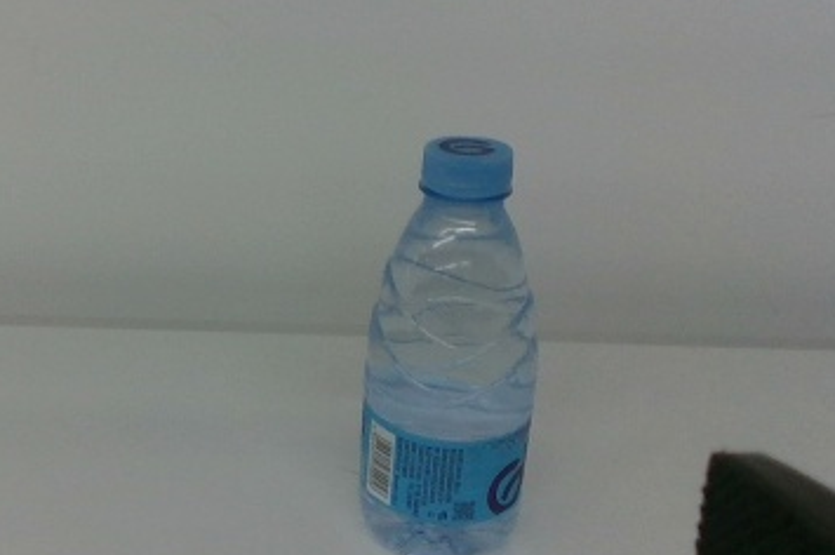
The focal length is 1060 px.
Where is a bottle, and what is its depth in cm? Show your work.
Pixel: (450, 370)
Edge pixels: (369, 346), (536, 355)
Span in pixels = √((536 − 369)² + (355 − 346)²) = 167 px
True span ≈ 6.0 cm
Distance from the camera = focal length × true span / span in pixels = 1060 × 6.0 / 167 = 38.1 cm
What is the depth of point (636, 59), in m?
0.594
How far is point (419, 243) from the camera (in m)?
0.369
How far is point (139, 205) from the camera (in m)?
0.643
